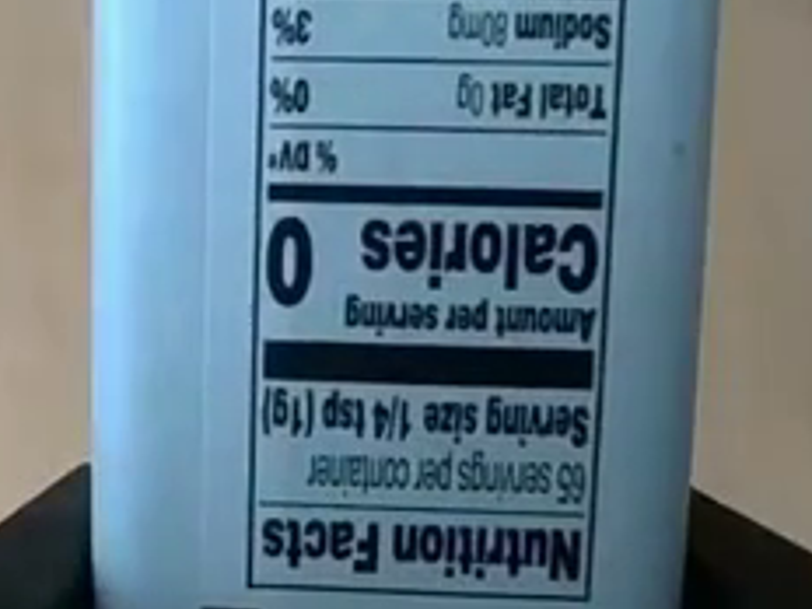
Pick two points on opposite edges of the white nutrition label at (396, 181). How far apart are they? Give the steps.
Real size ≈ 2.2 cm
Edge pixels: (256, 177), (609, 189)
Apparent size = √((609 - 256)² + (189 - 177)²) = 353 px
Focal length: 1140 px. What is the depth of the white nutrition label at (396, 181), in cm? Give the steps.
Distance = focal length × real size / apparent size = 1140 × 2.2 / 353 = 7.1 cm
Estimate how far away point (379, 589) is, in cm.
7.4
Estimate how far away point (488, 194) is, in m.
0.070
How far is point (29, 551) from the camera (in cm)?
8.4
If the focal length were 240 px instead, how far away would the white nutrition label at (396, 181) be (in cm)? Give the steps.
Distance = focal length × real size / apparent size = 240 × 2.2 / 353 = 1.5 cm
